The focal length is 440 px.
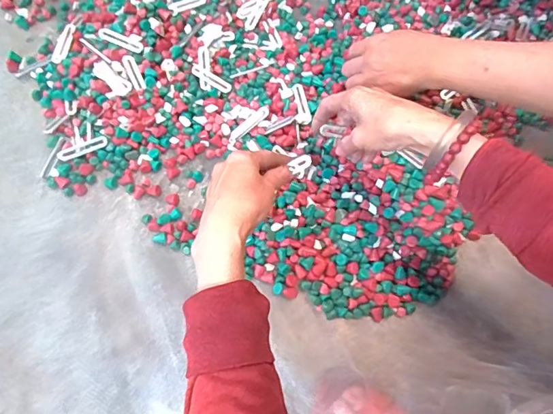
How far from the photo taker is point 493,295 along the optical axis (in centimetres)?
52.0

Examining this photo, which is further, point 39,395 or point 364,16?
point 364,16

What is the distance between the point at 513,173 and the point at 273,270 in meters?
0.28

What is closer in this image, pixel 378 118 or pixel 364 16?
pixel 378 118

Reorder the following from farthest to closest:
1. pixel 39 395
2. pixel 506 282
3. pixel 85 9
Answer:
pixel 85 9
pixel 506 282
pixel 39 395

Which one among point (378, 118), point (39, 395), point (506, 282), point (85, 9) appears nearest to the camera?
point (378, 118)

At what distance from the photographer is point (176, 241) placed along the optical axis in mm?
523

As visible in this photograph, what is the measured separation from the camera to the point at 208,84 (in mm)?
570

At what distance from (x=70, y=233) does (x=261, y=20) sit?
1.250ft

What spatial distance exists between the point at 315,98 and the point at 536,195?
1.018ft

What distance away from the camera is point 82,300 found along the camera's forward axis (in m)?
0.48

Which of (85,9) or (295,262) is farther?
(85,9)

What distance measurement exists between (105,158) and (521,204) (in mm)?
458

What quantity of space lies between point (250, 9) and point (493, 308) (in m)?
0.50

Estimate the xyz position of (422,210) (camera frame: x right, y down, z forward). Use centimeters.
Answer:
(18.4, 0.5, 55.0)

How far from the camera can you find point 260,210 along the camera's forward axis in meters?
0.36

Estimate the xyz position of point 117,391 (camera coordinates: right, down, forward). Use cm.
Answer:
(-16.9, 19.5, 46.2)

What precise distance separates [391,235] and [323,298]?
116 mm

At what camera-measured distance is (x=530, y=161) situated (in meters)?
0.35

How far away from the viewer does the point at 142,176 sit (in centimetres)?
55.2

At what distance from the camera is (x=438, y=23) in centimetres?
59.9

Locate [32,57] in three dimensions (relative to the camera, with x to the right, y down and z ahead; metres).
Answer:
(-0.323, -0.198, 0.576)

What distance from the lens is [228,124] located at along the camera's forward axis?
569 millimetres
